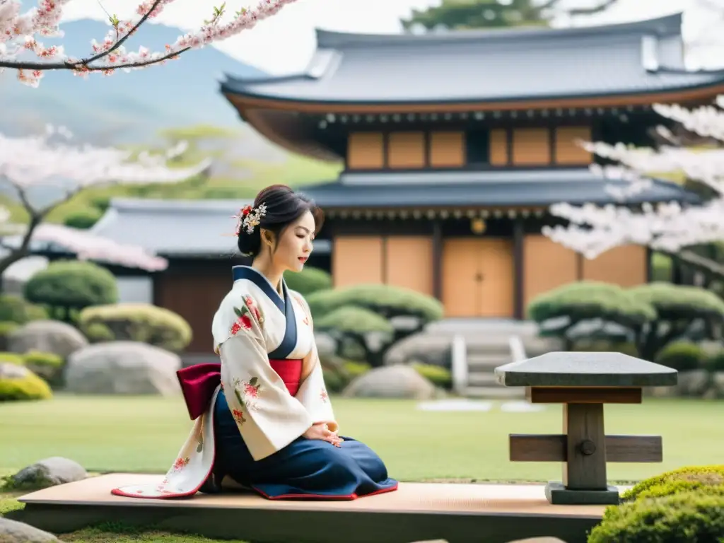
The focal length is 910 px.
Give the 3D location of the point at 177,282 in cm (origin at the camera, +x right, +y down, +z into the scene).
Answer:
(-463, 28, 2288)

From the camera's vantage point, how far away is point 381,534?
13.1 ft

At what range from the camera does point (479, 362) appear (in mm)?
16562

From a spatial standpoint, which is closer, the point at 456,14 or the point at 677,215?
the point at 677,215

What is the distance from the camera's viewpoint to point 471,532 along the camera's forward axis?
3.96 meters

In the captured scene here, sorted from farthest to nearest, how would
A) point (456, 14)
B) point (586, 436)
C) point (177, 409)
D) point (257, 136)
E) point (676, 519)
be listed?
point (257, 136)
point (456, 14)
point (177, 409)
point (586, 436)
point (676, 519)

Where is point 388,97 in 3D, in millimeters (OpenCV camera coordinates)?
(596, -3899, 20453)

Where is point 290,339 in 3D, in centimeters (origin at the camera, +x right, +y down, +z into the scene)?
(-35, 33, 449)

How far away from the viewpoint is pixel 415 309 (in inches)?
671

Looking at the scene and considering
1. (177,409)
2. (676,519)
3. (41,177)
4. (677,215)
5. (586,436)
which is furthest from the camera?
(41,177)

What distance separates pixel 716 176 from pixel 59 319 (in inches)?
588

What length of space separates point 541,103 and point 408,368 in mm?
7041

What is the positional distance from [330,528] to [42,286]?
58.1 feet

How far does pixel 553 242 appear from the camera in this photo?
1978 centimetres

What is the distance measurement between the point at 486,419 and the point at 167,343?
9.99 metres

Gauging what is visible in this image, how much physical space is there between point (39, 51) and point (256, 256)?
5.56 feet

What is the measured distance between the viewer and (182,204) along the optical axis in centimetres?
2583

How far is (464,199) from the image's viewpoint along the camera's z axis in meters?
19.2

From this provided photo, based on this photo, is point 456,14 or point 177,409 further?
point 456,14

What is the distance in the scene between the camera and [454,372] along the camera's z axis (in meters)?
15.9

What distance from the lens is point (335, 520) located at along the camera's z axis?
13.2ft

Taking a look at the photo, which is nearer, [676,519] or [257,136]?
[676,519]

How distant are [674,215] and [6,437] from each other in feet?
39.3
